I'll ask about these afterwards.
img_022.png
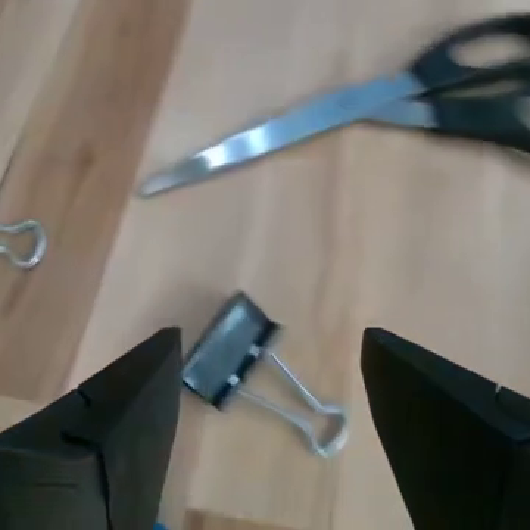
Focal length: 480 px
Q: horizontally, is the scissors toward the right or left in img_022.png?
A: Right.
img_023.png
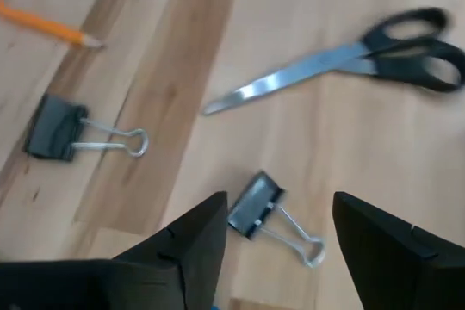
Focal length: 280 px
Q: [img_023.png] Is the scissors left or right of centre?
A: Right.
